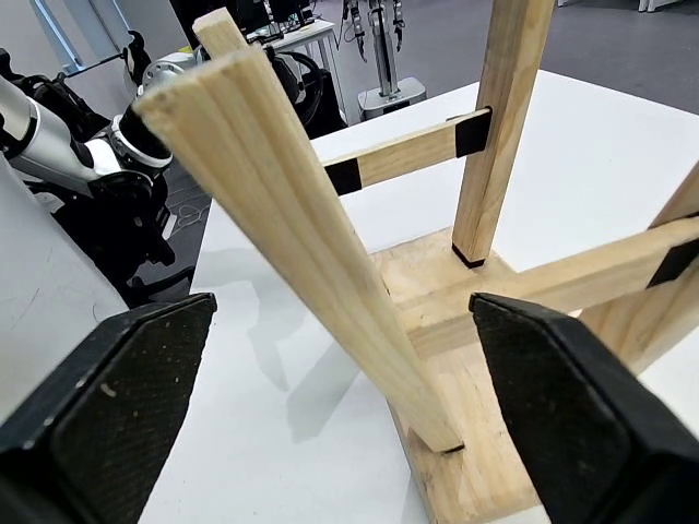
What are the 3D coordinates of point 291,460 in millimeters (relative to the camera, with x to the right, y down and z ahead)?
(-37, 122, 229)

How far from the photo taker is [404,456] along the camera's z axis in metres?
0.208

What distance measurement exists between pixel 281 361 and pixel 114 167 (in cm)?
35.3

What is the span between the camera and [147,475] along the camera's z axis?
0.069 metres

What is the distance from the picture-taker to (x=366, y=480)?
0.204 meters

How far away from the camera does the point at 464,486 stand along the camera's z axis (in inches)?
7.12

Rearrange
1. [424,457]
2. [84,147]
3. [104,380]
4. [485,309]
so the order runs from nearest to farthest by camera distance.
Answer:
[104,380] → [485,309] → [424,457] → [84,147]

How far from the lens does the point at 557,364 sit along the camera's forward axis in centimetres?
6.5

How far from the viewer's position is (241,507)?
217 mm

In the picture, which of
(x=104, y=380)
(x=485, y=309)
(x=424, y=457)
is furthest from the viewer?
(x=424, y=457)

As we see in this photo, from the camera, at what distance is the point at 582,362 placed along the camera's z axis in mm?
62

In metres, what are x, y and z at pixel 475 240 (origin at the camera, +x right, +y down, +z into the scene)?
(0.112, -0.036, 0.283)

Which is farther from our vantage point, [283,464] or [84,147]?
[84,147]

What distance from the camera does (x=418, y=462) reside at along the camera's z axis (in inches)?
7.61

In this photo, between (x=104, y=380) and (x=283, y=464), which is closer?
(x=104, y=380)

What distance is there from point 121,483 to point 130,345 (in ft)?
0.082

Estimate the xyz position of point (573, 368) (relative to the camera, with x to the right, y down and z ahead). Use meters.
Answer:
(0.044, 0.016, 0.064)

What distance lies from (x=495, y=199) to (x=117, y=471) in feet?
0.897

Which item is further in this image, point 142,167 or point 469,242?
point 142,167

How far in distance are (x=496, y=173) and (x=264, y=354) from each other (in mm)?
245

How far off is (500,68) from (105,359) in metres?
0.249

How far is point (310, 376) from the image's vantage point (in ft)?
0.909

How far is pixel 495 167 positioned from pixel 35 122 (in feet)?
1.601
